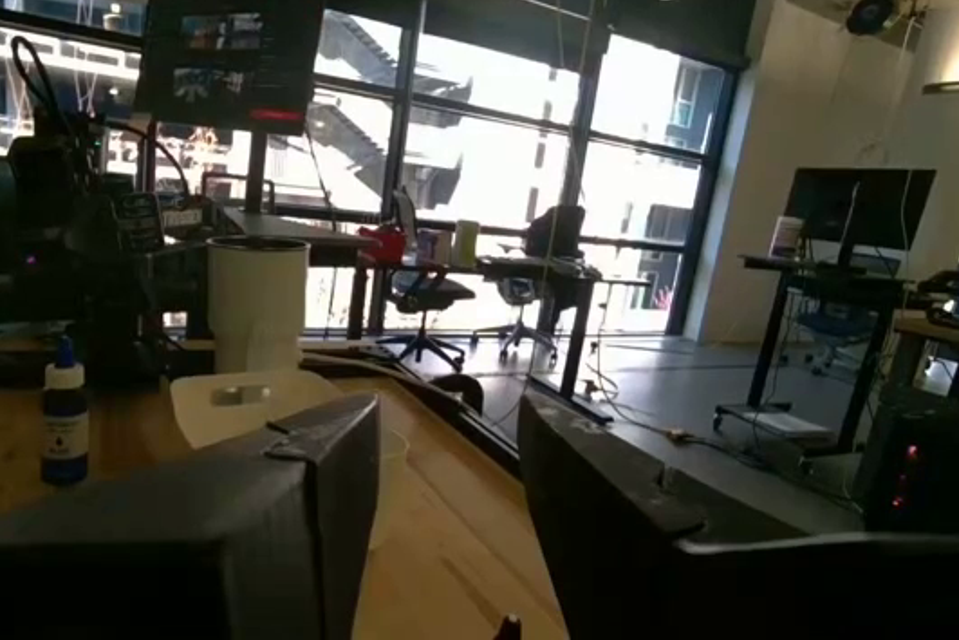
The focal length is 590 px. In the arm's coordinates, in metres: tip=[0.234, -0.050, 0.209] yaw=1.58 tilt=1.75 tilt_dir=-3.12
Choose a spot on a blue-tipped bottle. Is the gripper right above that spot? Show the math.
Blue-tipped bottle: at (62, 402)
Going straight down, the gripper lands: below the image
Gap right in the image ~ -0.264 m
Gap up in the image ~ 0.333 m
Image right, in the arm's axes = (cos(yaw), sin(yaw)) = (cos(1.58), sin(1.58)) = (-0.009, 1.000)
Image up, in the arm's axes = (-sin(yaw), cos(yaw)) = (-1.000, -0.009)
Move = gap right * image right + gap up * image up = -0.264 * (-0.009, 1.000) + 0.333 * (-1.000, -0.009) = (-0.331, -0.267) m
Target = tip + move = (0.234, -0.050) + (-0.331, -0.267) = (-0.097, -0.317) m
Distance to move = sqrt((-0.331)**2 + (-0.267)**2) = 0.425 m
Lined up (within 0.02 m)? 0.425 >= 0.02, so no
